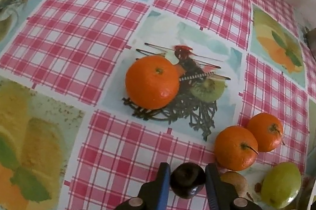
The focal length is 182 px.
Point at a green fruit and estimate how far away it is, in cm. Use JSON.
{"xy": [280, 185], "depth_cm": 13.7}
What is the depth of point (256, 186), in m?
0.163
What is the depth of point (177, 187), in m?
0.119
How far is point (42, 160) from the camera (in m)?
0.103
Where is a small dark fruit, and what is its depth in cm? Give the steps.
Position in the image: (188, 182)
Opposite edges: (174, 193), (200, 166)
Size in the image = sqrt((200 - 174)^2 + (193 - 166)^2) = 37 px
Real size ≈ 2.6 cm
Distance from the camera = focal length * real size / size in the image = 182 * 2.6 / 37 = 12.8 cm
